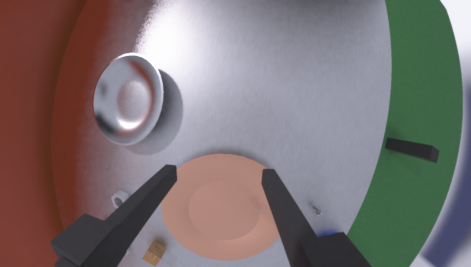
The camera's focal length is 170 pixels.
In the wrist camera image, the vertical offset of the plate located at 220,208 from the gripper's pointing line is 10.0 cm down.
From the current fingertip position, the bolt located at 316,209 is reached by moving 15.3 cm to the right, 11.3 cm down and 9.9 cm forward.
To be in line with the surface at 198,133, the fingertips should slide 3.9 cm to the left.
From the fingertips, the distance to the nut located at 121,196 comes to 22.5 cm.
Relative to the camera, the plate located at 220,208 sits at a depth of 25.0 cm.
